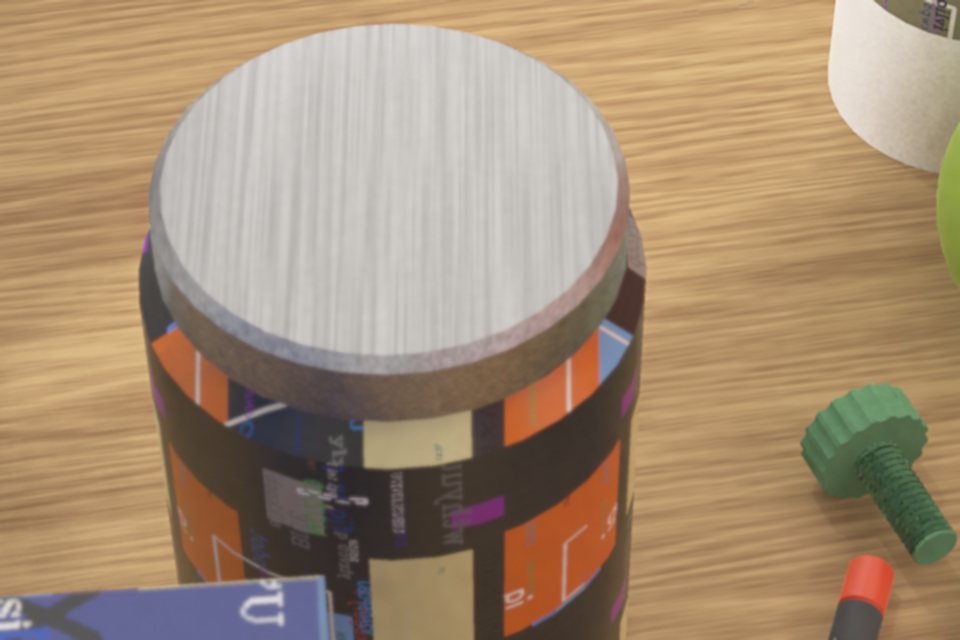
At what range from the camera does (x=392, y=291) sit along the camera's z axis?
43.4 cm

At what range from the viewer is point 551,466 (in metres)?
0.451

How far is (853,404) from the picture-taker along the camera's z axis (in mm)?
572

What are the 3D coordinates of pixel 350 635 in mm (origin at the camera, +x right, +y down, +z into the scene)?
(-21, 51, 471)

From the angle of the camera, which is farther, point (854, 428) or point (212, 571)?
point (854, 428)

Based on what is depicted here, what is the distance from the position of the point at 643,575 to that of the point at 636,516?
1.5 cm

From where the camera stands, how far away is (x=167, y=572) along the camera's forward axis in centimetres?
57.5

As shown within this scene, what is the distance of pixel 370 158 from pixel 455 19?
23.2 centimetres

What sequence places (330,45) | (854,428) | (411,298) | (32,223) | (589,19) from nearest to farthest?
1. (411,298)
2. (330,45)
3. (854,428)
4. (32,223)
5. (589,19)

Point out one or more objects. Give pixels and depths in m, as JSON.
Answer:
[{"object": "bolt", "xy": [879, 464], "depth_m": 0.572}]

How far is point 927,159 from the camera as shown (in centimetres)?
64.4

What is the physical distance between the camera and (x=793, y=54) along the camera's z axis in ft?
2.201

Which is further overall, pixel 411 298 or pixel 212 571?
pixel 212 571

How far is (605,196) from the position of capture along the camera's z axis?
1.464 feet

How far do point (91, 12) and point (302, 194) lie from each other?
0.814 ft

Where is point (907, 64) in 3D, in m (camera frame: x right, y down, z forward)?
(0.092, -0.055, 0.627)

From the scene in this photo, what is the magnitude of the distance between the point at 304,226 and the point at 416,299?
23 millimetres

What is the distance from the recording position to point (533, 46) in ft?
2.208
